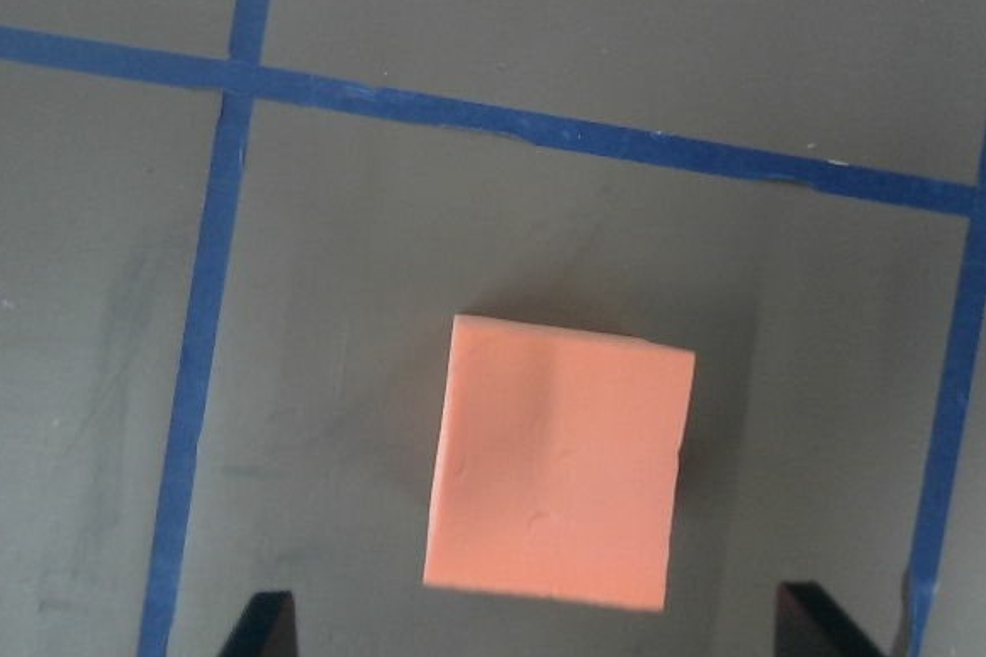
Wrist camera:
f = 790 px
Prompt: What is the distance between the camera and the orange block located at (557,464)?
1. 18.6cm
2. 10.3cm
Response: 1. 18.6cm

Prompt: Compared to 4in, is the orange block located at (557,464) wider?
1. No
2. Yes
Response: 1. No

